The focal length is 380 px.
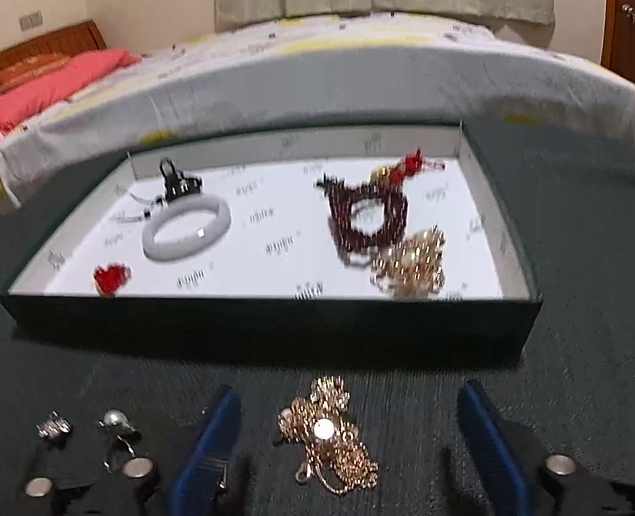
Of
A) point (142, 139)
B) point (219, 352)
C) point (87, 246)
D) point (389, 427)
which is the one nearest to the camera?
point (389, 427)

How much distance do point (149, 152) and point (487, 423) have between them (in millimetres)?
371

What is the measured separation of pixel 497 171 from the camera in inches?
11.03

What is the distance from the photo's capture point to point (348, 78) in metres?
0.489

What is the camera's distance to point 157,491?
0.063m

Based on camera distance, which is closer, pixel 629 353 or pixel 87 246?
pixel 629 353

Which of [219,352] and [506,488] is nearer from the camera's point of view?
[506,488]

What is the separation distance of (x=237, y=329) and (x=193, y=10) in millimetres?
2141

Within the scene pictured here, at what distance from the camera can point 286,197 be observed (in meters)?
0.281

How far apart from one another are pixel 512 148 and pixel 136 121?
22.66 inches

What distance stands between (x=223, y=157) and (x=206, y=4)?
1890mm

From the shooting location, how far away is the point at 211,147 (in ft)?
1.096

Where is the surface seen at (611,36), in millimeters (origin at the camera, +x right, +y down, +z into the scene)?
(1523, -1269, 1295)

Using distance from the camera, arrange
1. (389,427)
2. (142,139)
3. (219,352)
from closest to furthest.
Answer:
(389,427) → (219,352) → (142,139)

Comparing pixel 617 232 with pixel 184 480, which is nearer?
pixel 184 480

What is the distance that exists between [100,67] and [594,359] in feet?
5.738

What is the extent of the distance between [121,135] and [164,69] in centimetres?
28.8

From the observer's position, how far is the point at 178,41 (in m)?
1.771

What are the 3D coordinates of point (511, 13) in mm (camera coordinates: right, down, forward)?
(895, -1223, 1366)

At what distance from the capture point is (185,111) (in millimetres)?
549

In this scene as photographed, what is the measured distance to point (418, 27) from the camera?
870 millimetres

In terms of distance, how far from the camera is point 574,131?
42.5 centimetres

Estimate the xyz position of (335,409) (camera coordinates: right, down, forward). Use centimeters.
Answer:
(0.6, 6.0, 14.0)
